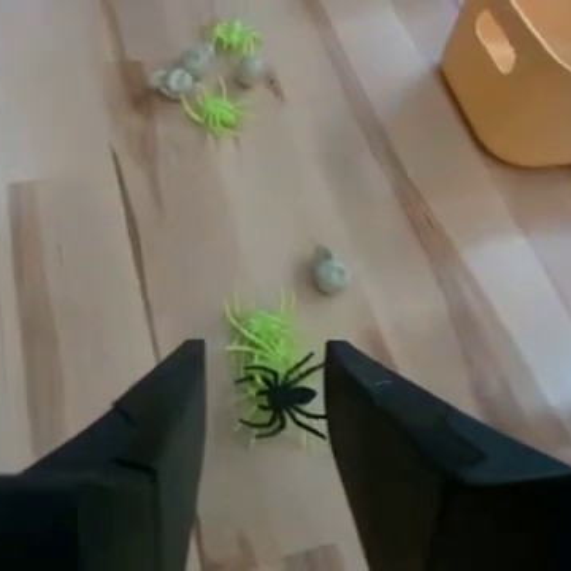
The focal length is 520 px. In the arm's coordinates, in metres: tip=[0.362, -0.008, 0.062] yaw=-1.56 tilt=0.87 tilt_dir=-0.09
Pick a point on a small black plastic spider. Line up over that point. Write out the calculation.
Small black plastic spider: at (284, 395)
Going straight down, the gripper lands at: (231, 439)
Gap right in the image: about 0.018 m
Gap up in the image: about 0.015 m
Image right, in the arm's axes = (cos(yaw), sin(yaw)) = (cos(-1.56), sin(-1.56)) = (0.011, -1.000)
Image up, in the arm's axes = (-sin(yaw), cos(yaw)) = (1.000, 0.011)
Move = gap right * image right + gap up * image up = 0.018 * (0.011, -1.000) + 0.015 * (1.000, 0.011) = (0.015, -0.018) m
New position = tip + move = (0.362, -0.008) + (0.015, -0.018) = (0.377, -0.026) m
Distance to move = sqrt(0.015^2 + (-0.018)^2) = 0.023 m
Lined up already (within 0.02 m)? 0.023 >= 0.02, so no
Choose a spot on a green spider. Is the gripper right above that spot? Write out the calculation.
Green spider: at (221, 113)
Going straight down, the gripper lands at: (231, 439)
Gap right in the image: about -0.006 m
Gap up in the image: about 0.144 m
Image right, in the arm's axes = (cos(yaw), sin(yaw)) = (cos(-1.56), sin(-1.56)) = (0.011, -1.000)
Image up, in the arm's axes = (-sin(yaw), cos(yaw)) = (1.000, 0.011)
Move = gap right * image right + gap up * image up = -0.006 * (0.011, -1.000) + 0.144 * (1.000, 0.011) = (0.144, 0.008) m
New position = tip + move = (0.362, -0.008) + (0.144, 0.008) = (0.506, 0.000) m
Distance to move = sqrt(0.144^2 + 0.008^2) = 0.144 m
Lined up (within 0.02 m)? 0.144 >= 0.02, so no
